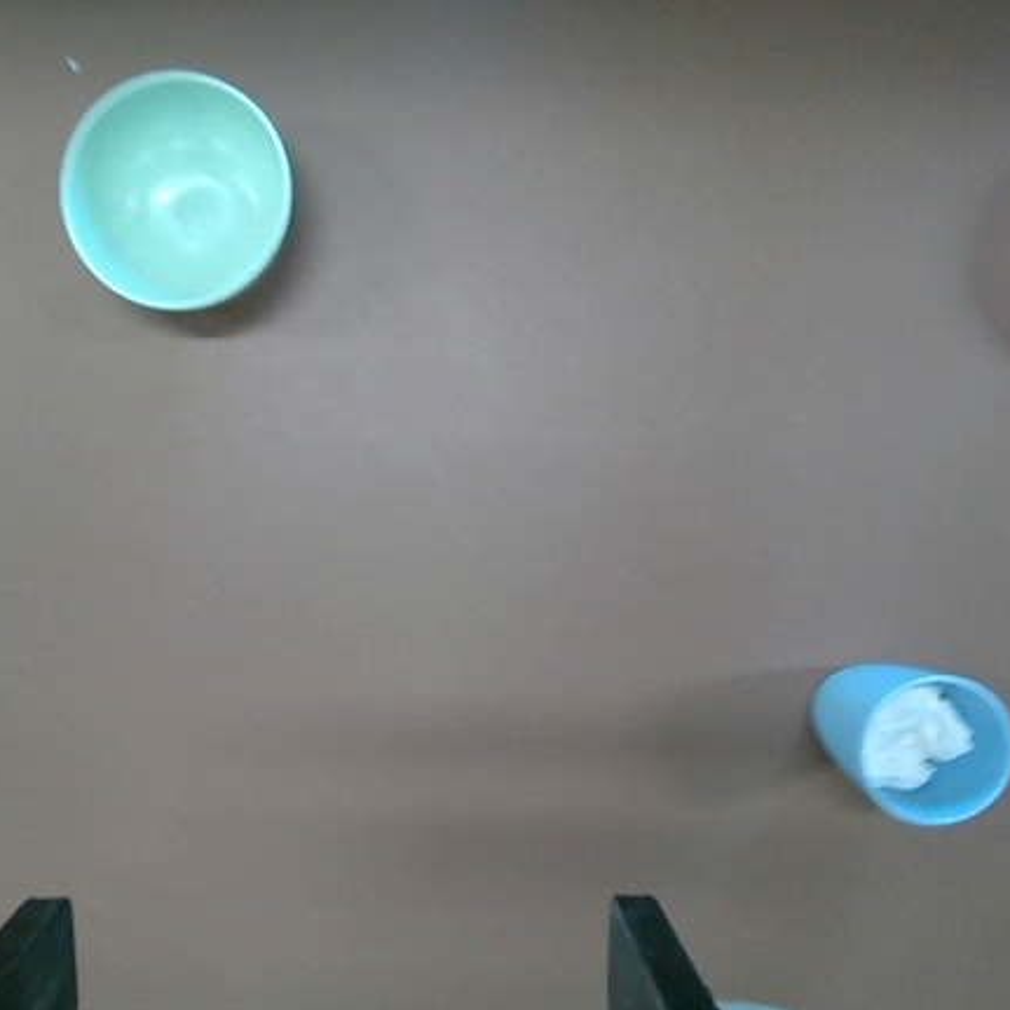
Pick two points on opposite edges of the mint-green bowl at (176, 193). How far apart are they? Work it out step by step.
True span: about 13.7 cm
Edges: (72, 243), (280, 139)
Span in pixels = sqrt((280 - 72)^2 + (243 - 139)^2) = 233 px
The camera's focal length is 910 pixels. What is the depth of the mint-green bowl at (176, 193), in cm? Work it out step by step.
Depth = focal length * true span / span in pixels = 910 * 13.7 / 233 = 53.5 cm
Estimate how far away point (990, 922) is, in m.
0.572
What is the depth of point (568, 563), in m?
0.575
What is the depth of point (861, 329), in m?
0.551
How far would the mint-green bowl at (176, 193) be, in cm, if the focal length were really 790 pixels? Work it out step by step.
Depth = focal length * true span / span in pixels = 790 * 13.7 / 233 = 46.5 cm
